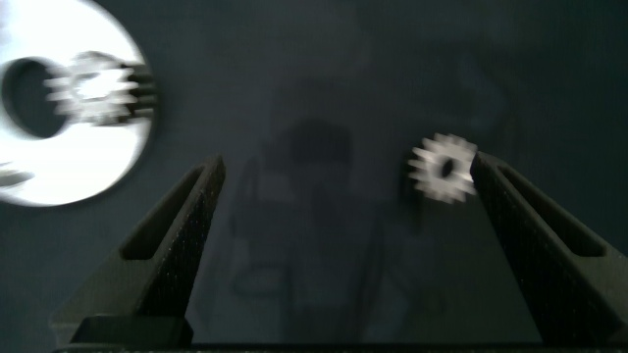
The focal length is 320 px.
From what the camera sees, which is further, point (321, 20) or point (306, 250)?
point (306, 250)

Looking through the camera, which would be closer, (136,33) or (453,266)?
(136,33)

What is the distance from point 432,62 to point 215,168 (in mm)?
166

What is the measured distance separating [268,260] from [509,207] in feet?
0.549

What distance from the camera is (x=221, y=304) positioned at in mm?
231

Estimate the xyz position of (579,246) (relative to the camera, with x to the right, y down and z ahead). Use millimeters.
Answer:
(68, 18, 82)

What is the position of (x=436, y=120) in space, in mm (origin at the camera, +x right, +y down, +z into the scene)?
(80, -39, 217)

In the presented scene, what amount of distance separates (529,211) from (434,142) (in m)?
0.125

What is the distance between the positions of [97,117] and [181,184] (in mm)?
113

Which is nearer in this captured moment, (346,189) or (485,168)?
(485,168)

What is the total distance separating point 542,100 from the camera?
0.217 m

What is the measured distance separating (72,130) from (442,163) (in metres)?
0.243

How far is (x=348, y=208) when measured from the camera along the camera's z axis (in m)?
0.224

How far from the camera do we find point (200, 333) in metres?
0.233

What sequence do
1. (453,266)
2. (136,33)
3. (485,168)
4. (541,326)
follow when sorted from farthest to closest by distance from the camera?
(453,266) → (136,33) → (485,168) → (541,326)

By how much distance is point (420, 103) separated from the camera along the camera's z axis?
0.706 feet

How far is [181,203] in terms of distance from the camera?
0.318ft

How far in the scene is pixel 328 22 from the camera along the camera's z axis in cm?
20.7

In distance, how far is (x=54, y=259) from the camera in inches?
8.75

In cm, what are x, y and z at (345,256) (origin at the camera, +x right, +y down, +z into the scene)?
(2.0, 5.7, 22.8)

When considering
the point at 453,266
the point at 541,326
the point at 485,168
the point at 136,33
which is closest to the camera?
the point at 541,326

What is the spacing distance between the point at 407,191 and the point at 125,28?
215mm

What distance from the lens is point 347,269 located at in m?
0.230
